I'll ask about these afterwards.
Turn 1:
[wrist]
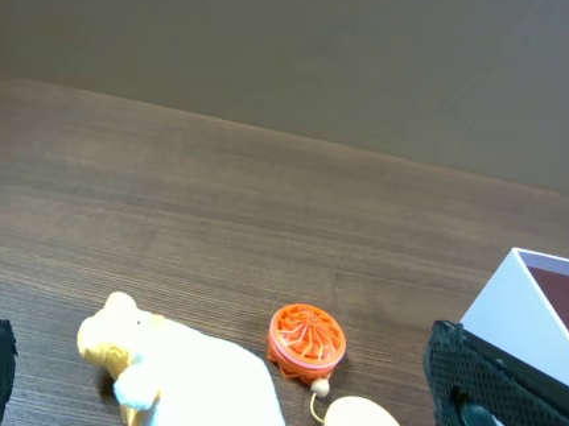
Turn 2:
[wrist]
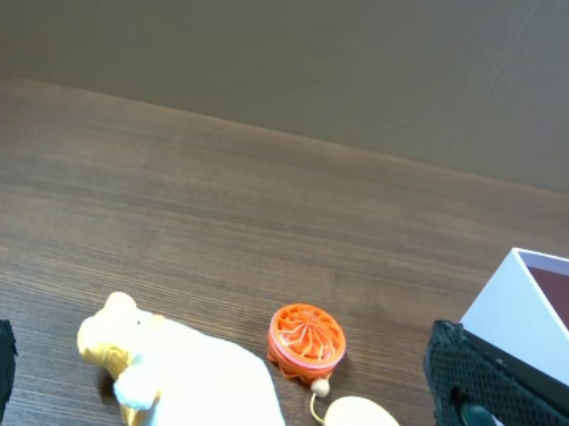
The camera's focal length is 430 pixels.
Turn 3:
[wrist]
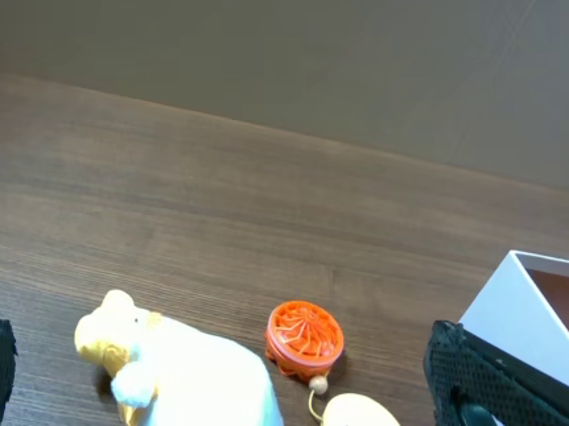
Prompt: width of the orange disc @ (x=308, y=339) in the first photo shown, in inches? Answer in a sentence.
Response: The physical width of the orange disc @ (x=308, y=339) in the first photo shown comes out to 2.0 inches.

